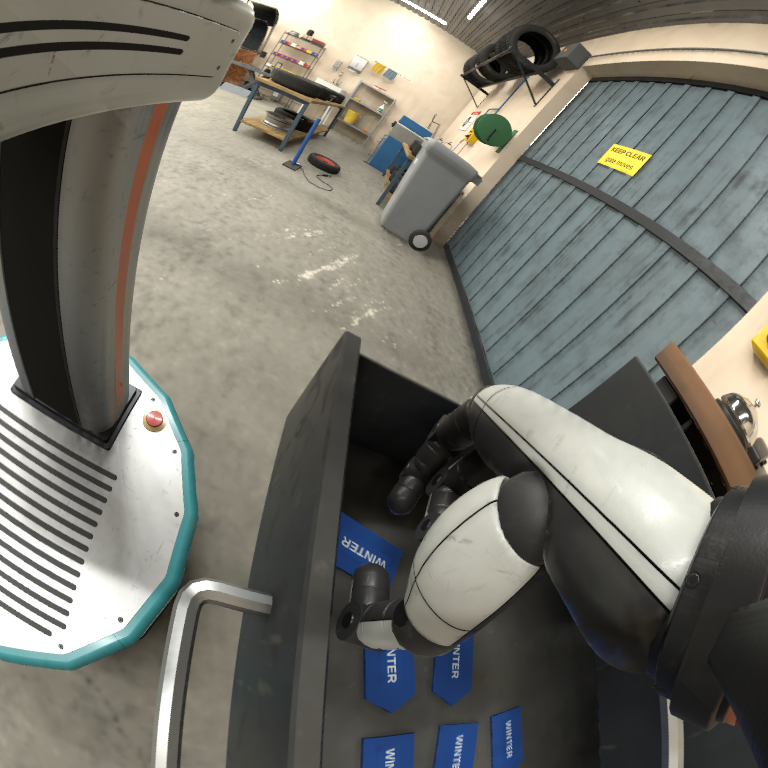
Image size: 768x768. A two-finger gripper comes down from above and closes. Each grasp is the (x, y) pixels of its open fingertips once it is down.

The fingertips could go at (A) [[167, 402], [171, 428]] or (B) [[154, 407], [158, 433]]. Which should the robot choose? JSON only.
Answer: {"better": "B", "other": "misses"}

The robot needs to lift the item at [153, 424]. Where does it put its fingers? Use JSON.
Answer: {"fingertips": [[154, 404], [154, 436]]}

